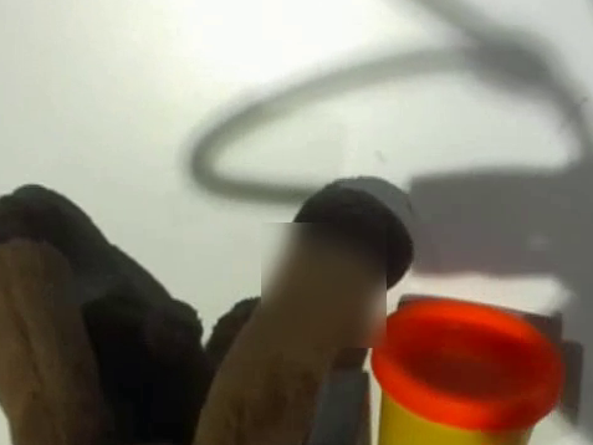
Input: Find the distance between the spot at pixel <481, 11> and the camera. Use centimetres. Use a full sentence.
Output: In this image, the depth of the spot at pixel <481, 11> is roughly 24.0 centimetres.
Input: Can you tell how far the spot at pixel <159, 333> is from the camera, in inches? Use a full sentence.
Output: The z-distance from the camera to the spot at pixel <159, 333> is 10.6 inches.
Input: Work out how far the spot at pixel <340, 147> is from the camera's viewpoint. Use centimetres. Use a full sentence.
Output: From where the picture was taken, the spot at pixel <340, 147> is about 25.9 centimetres away.
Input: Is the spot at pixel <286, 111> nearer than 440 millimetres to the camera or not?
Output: yes
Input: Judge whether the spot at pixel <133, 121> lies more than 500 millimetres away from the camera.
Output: no
